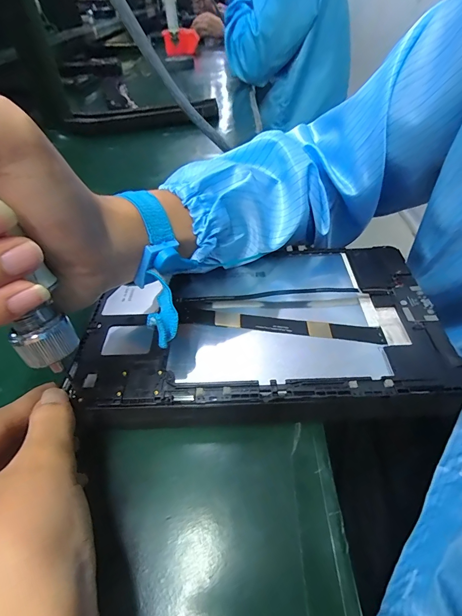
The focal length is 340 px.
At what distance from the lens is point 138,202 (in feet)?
0.646

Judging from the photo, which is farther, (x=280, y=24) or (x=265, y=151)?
(x=280, y=24)

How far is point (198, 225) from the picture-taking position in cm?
22.5

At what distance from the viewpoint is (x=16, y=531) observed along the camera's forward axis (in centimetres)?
10.3

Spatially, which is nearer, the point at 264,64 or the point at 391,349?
the point at 391,349

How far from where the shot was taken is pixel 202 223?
226 millimetres

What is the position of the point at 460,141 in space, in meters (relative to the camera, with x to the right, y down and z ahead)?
(0.152, -0.108, 0.228)

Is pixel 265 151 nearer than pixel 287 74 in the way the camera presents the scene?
Yes

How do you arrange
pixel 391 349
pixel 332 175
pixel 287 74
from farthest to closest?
pixel 287 74, pixel 332 175, pixel 391 349

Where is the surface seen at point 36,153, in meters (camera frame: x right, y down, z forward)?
(-0.070, -0.054, 0.131)

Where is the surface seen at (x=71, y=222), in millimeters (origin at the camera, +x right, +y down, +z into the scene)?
(-67, -35, 150)

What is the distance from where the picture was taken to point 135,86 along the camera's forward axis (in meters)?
1.107

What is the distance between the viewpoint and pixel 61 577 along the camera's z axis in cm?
9.7

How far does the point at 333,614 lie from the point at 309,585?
0.045 feet

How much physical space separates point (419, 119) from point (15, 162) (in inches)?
9.59

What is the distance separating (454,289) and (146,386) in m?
0.229

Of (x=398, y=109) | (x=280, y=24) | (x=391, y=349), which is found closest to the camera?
(x=391, y=349)

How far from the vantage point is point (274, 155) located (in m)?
0.273

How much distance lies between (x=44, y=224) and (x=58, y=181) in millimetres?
18

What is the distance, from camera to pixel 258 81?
3.145 ft

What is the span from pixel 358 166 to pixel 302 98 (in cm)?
87.9

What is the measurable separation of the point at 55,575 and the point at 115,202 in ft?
0.527

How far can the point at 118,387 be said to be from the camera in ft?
0.648
